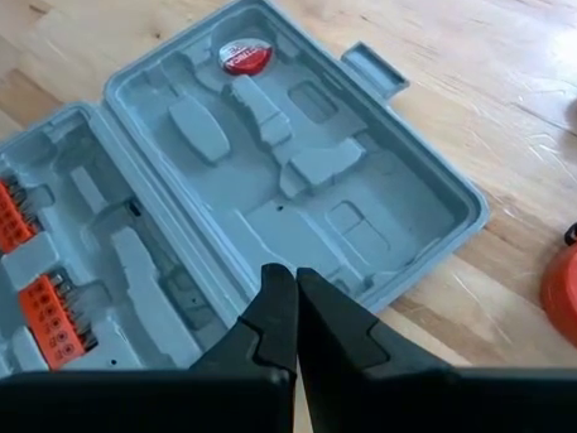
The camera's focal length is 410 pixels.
Input: does point (97, 323) exceed 50 cm in distance from the camera
Output: No
Input: Please tell me the depth of point (115, 309) as seen from the camera. (Unit: cm)
Output: ~20.8 cm
Input: What's the camera depth reading for point (86, 39)? (Unit: cm)
Output: ~29.1 cm
Input: between point (366, 200) and point (253, 8) which is further from camera
Output: Point (253, 8)
Input: How much distance lies between point (86, 39) and point (309, 102), point to point? (Unit: cm)
Output: ~17.4 cm
Input: What's the distance between point (115, 309) and point (128, 96)? (Unit: cm)
Output: ~13.7 cm
Input: Estimate the distance from the camera to point (309, 102). (Unit: cm)
Output: ~26.1 cm
